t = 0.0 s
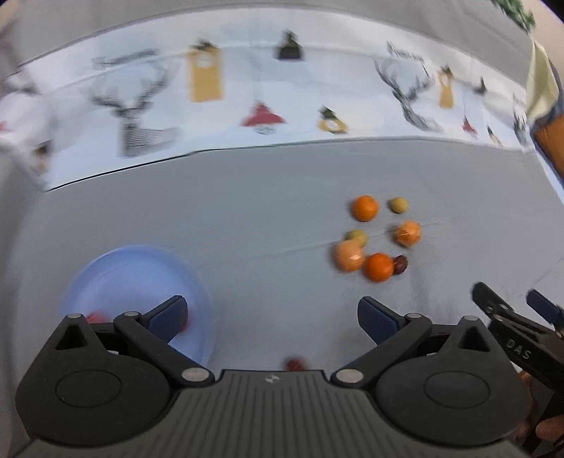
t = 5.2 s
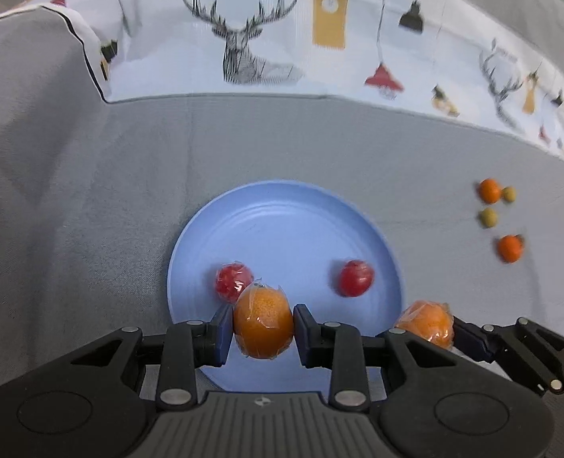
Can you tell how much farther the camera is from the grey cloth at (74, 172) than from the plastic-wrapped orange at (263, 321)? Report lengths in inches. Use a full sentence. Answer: The front-to-back separation from the plastic-wrapped orange at (263, 321) back to the grey cloth at (74, 172) is 4.9 inches.
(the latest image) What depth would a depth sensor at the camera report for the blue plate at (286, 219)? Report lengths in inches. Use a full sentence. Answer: The depth of the blue plate at (286, 219) is 10.7 inches.
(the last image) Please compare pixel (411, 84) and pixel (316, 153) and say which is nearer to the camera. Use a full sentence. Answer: In the comparison between pixel (411, 84) and pixel (316, 153), the closer to the camera is pixel (316, 153).
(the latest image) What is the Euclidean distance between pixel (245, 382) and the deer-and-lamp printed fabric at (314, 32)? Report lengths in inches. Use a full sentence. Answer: The straight-line distance between pixel (245, 382) and the deer-and-lamp printed fabric at (314, 32) is 19.4 inches.
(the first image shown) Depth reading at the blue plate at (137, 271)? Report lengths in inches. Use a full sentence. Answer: The camera's distance to the blue plate at (137, 271) comes out to 11.4 inches.
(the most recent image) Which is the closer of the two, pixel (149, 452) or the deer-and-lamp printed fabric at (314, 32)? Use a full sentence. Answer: Of pixel (149, 452) and the deer-and-lamp printed fabric at (314, 32), nearest the camera position is pixel (149, 452).
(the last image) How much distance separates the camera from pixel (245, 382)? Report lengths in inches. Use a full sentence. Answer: Pixel (245, 382) lies at roughly 7.6 inches from the camera.
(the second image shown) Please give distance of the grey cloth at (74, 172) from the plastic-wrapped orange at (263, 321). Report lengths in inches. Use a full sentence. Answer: Between the grey cloth at (74, 172) and the plastic-wrapped orange at (263, 321), the distance is 10.4 inches.
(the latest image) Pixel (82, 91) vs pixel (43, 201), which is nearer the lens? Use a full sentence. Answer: Of pixel (82, 91) and pixel (43, 201), the one in front from the camera's view is pixel (43, 201).
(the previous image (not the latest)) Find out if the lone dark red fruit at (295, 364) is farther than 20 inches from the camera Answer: no
